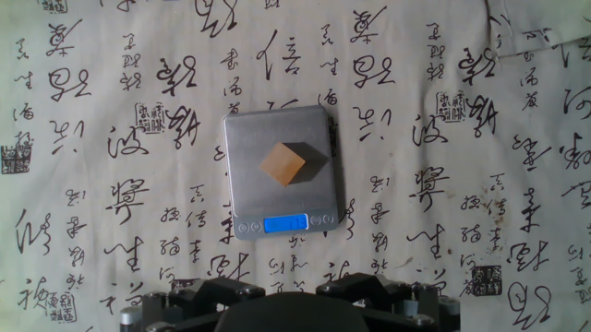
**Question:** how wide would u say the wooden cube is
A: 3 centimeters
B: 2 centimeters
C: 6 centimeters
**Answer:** A

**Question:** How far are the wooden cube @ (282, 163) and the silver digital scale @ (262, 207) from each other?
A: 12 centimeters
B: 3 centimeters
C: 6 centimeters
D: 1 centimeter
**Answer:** C

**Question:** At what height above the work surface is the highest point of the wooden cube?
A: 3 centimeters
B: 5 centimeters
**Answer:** B

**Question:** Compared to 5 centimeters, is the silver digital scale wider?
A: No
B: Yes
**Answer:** B

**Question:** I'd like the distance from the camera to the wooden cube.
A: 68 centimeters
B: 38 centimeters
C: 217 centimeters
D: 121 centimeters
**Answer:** B

